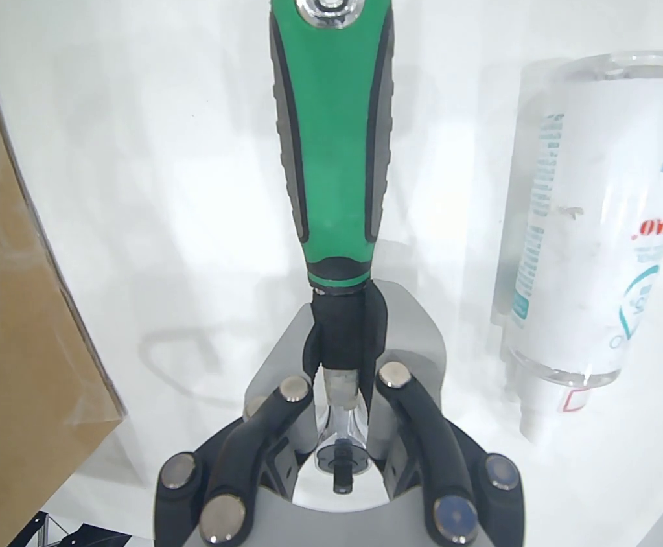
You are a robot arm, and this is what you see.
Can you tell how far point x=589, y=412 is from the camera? 14.1 cm
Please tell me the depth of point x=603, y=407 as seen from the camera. 13.8 cm
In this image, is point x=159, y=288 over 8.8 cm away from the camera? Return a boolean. true
